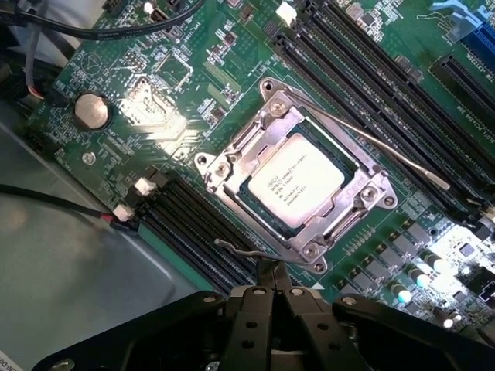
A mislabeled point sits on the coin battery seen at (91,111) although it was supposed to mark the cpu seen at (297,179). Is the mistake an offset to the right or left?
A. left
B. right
A
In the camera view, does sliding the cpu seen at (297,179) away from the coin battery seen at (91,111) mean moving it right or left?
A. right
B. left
A
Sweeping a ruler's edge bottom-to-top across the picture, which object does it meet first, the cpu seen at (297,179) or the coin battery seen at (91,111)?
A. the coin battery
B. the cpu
B
